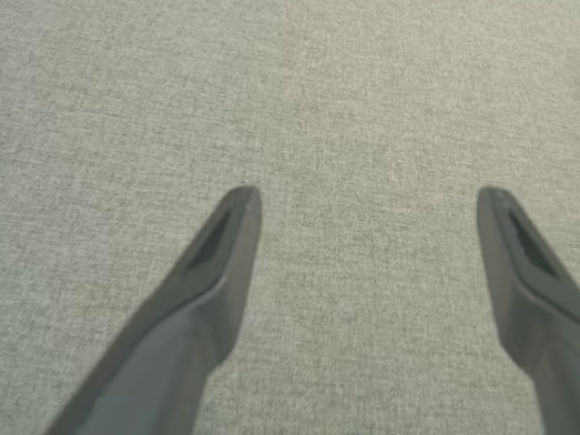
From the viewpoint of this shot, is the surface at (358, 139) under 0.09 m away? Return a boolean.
false

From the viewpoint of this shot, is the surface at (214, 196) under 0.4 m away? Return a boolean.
true

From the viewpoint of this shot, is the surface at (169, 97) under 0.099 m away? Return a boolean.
false

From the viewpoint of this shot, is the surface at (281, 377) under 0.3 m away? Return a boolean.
true

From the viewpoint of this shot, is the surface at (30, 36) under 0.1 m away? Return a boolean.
false

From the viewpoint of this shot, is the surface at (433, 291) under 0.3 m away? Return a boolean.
true

